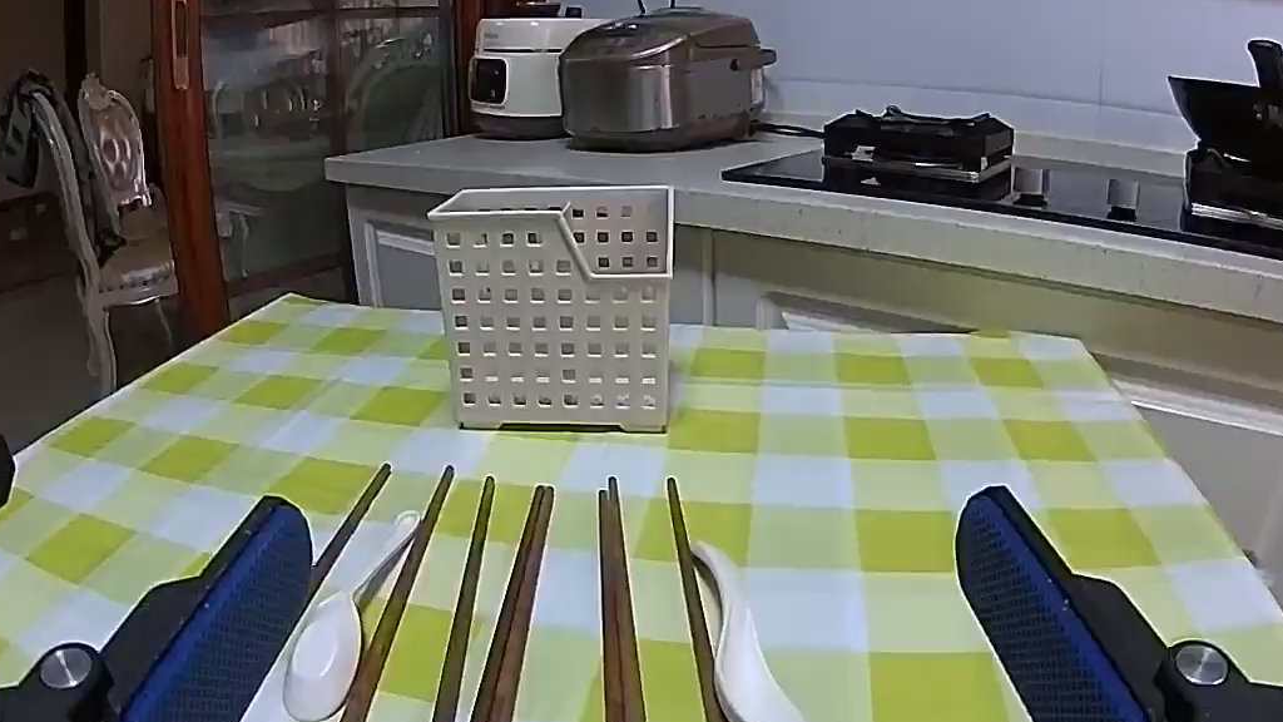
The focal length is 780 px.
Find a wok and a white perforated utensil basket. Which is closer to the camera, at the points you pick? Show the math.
Wok: pixel (1273, 127), depth ≈ 58.3 cm
White perforated utensil basket: pixel (556, 280), depth ≈ 46.9 cm
Depths: 46.9 < 58.3
Closer to the camera: white perforated utensil basket
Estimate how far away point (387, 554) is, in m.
0.368
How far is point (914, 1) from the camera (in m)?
1.176
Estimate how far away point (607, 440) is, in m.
0.490
